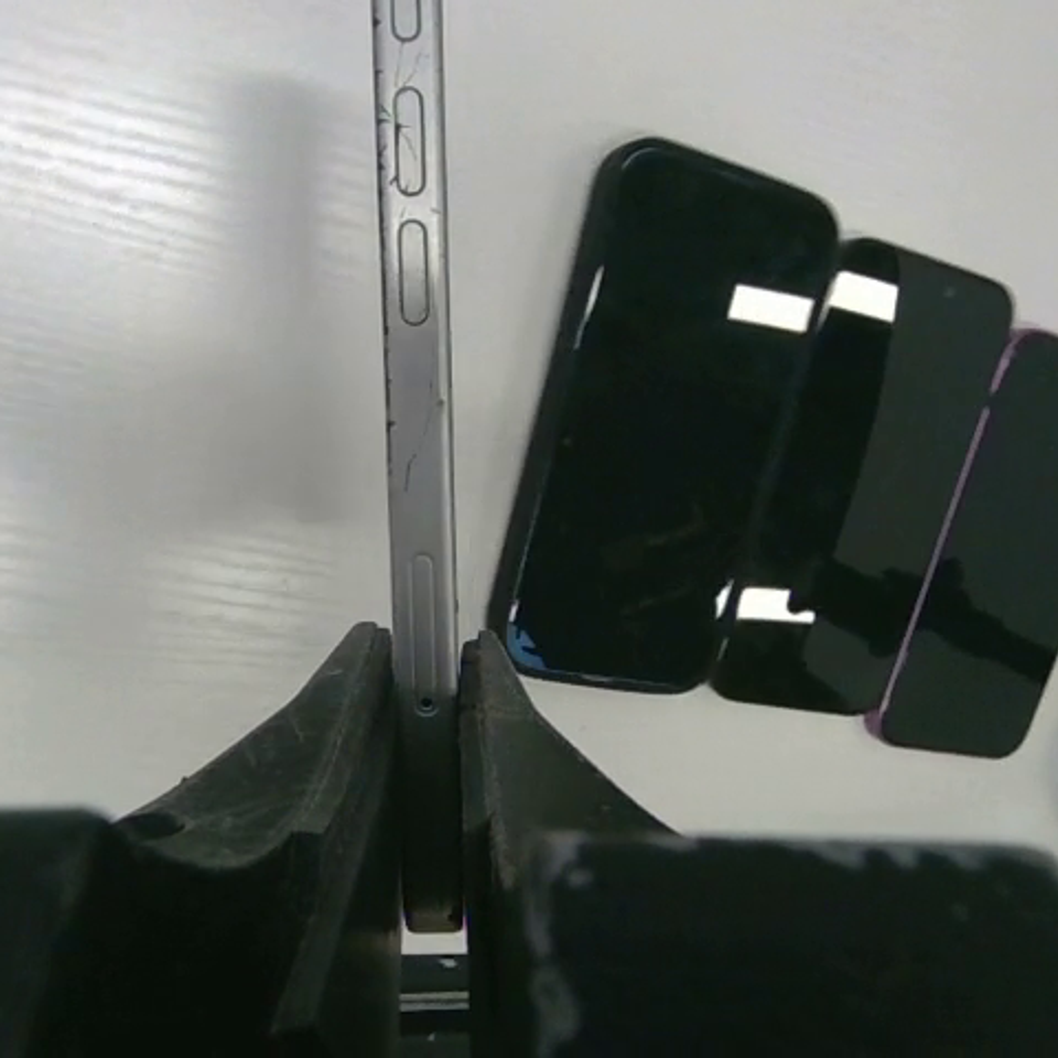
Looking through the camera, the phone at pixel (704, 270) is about 27 centimeters away.
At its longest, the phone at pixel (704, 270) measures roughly 15 centimeters.
